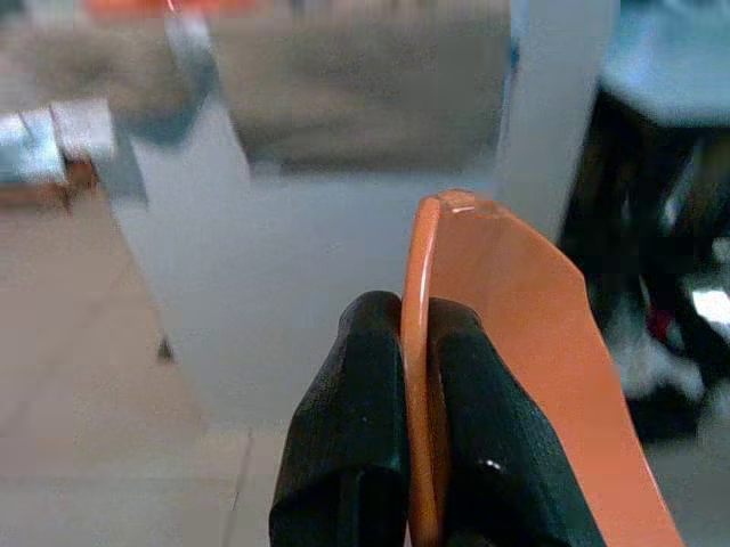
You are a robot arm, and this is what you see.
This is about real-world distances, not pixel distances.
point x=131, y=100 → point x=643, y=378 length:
36 inches
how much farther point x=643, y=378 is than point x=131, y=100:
13 inches
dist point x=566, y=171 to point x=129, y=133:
22 inches
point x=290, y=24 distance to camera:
19 inches
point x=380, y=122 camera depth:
22 inches
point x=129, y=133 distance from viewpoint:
22 inches
